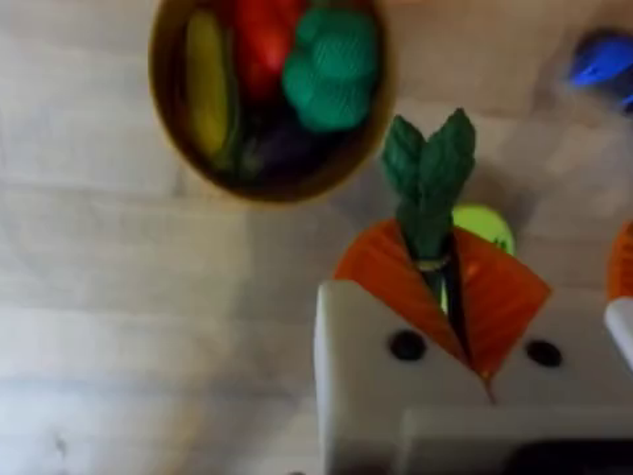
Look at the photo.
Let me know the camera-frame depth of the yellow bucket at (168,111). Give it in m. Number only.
0.289
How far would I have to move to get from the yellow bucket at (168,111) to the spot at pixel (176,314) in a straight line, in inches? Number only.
6.7
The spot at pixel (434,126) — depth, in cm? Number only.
41.2
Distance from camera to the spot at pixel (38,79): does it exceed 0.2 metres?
yes
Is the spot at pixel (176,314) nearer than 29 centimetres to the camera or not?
no
